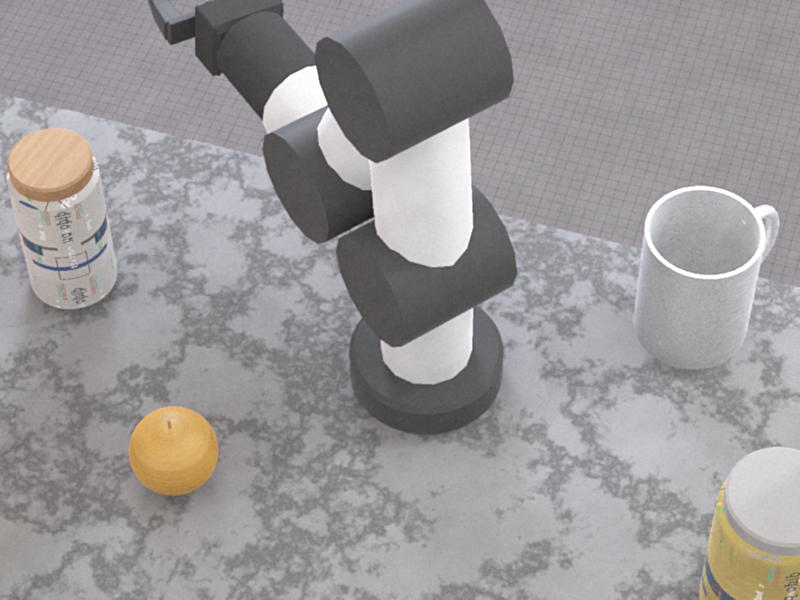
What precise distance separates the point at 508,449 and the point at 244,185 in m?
0.340

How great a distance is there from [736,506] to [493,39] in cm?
34.8

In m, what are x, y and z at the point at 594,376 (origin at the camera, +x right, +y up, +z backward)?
(0.151, -0.059, -1.645)

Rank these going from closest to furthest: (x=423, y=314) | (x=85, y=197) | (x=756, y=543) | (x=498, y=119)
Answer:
(x=756, y=543), (x=423, y=314), (x=85, y=197), (x=498, y=119)

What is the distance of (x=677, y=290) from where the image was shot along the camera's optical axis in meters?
1.578

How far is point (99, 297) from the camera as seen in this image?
1.686m

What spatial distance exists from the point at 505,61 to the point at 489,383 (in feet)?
1.030

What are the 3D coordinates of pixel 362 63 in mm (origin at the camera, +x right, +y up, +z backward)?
(-24, 150, -1341)

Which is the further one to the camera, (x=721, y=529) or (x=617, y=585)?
(x=617, y=585)

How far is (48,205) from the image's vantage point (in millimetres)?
1587

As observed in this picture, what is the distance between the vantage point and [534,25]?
3.178m

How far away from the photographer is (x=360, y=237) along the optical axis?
150.1 centimetres

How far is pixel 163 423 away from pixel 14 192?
0.213 m

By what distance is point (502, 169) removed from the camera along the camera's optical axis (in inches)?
118.23

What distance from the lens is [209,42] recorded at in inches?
63.88

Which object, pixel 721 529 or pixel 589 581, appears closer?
pixel 721 529

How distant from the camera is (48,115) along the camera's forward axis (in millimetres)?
1819

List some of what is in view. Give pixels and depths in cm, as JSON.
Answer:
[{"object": "jar", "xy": [61, 218], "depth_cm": 159.6}]
